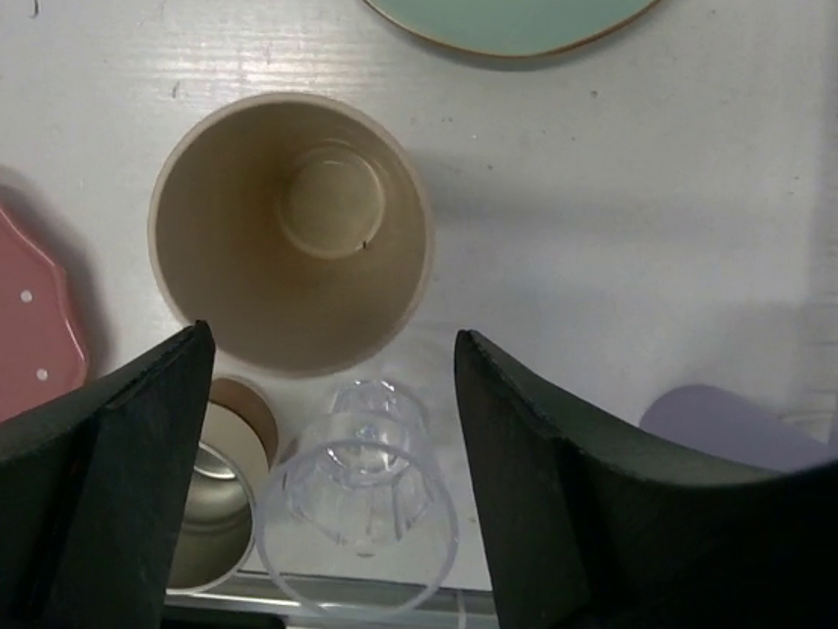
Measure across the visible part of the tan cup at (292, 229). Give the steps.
Physical span ≈ 8.5 cm
Edge pixels: (248, 363), (335, 102)
Span in the image = √((335 − 248)² + (363 − 102)²) = 275 px
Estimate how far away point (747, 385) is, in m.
0.312
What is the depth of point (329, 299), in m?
0.256
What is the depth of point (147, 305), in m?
0.320
